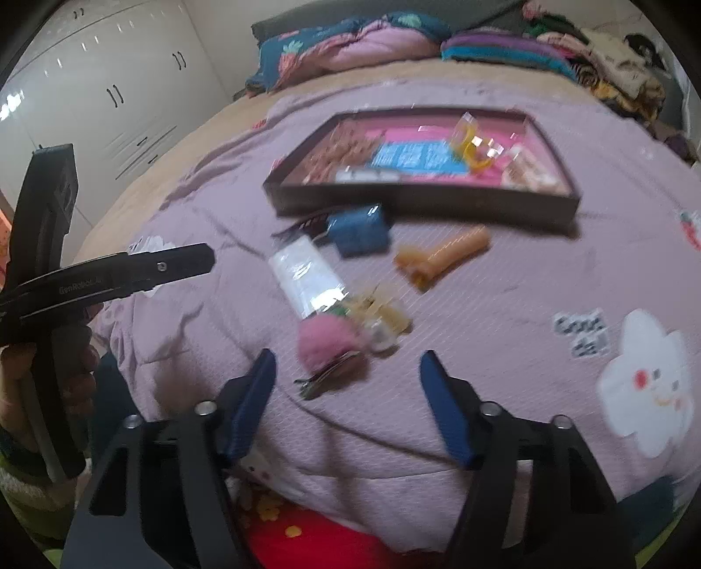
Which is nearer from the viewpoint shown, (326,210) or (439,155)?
(326,210)

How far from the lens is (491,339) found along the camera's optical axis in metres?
0.150

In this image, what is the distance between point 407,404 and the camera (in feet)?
0.468

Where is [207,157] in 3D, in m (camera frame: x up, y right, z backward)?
(0.267, -0.288, -0.448)

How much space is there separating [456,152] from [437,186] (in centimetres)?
11.8

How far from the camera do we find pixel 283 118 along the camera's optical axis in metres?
0.535

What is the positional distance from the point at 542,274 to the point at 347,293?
0.147 metres

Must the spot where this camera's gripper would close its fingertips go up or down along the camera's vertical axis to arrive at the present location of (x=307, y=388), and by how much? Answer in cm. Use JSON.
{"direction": "down", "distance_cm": 2.6}

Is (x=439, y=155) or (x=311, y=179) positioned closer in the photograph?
(x=439, y=155)

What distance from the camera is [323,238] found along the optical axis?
0.241 metres

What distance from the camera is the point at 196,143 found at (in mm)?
831

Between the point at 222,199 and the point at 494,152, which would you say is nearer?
the point at 494,152

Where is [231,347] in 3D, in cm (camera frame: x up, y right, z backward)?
(-4.8, -9.3, -19.7)

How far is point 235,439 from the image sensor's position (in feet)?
0.207

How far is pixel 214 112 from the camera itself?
2087 mm

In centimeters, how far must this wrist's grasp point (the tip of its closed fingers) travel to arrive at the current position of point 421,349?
5.4

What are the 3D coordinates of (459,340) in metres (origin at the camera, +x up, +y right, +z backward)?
(-0.033, 0.069, -0.156)

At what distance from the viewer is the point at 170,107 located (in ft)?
5.305

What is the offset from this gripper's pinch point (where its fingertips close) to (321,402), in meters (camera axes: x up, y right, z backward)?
(-0.035, -0.018, -0.026)

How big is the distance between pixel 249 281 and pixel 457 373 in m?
0.188

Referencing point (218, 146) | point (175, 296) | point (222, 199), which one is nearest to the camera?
point (175, 296)

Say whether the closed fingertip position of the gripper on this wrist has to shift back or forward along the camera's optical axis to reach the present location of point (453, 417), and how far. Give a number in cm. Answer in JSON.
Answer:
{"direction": "back", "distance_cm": 5.5}

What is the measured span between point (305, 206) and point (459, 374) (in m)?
0.207

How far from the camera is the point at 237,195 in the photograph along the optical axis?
1.143 feet

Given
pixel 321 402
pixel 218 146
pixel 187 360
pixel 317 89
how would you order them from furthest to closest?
1. pixel 317 89
2. pixel 218 146
3. pixel 187 360
4. pixel 321 402

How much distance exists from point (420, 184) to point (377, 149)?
10.1cm

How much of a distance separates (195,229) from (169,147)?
2334 mm
